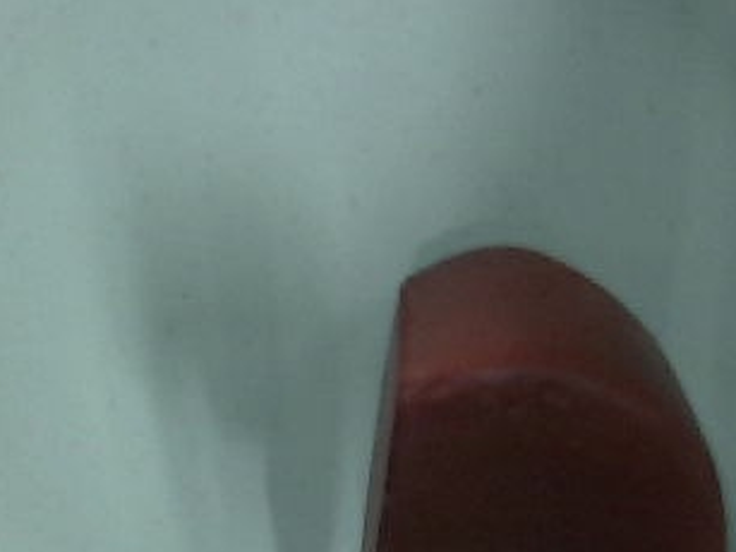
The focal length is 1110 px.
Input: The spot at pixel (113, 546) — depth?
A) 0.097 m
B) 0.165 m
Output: B
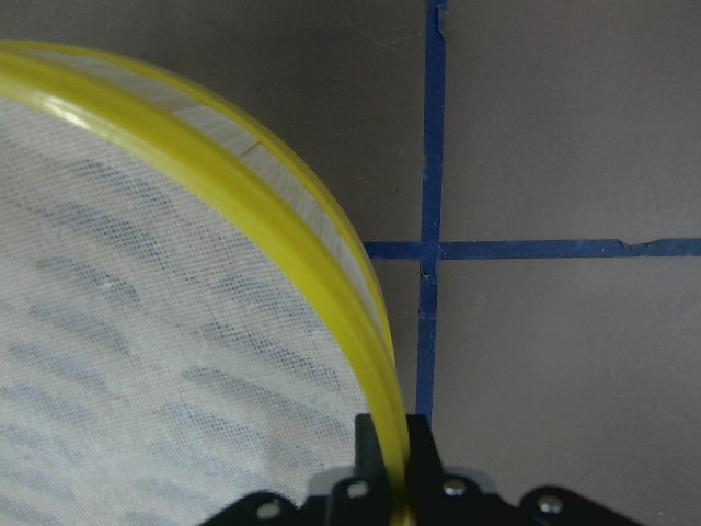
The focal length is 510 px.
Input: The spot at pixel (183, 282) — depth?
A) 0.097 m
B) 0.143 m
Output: B
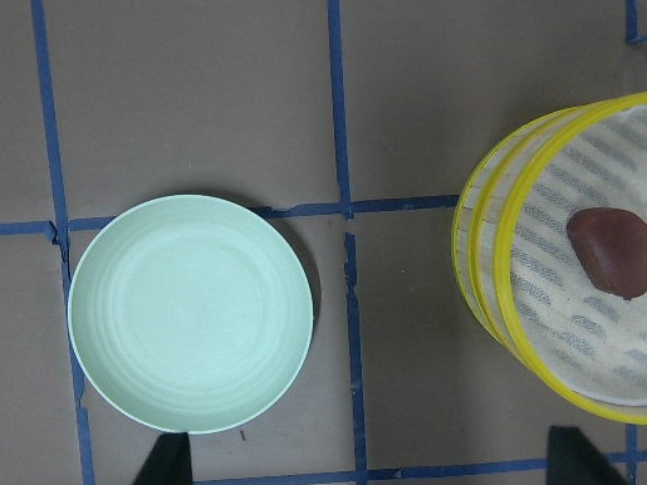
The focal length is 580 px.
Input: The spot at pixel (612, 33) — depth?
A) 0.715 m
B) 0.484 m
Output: B
